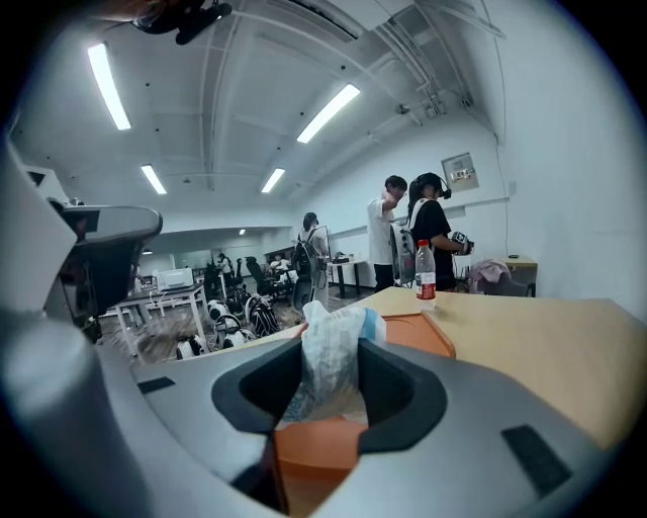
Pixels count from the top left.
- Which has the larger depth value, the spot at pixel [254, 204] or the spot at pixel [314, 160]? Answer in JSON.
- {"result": "spot at pixel [254, 204]"}
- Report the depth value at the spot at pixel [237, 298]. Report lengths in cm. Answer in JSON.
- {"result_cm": 254}
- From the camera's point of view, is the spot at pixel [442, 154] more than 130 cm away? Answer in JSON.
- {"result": true}
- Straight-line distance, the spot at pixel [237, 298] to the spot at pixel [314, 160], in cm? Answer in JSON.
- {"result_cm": 355}
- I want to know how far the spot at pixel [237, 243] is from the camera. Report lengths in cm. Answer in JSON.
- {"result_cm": 523}
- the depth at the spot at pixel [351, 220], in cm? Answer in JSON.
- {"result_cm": 353}
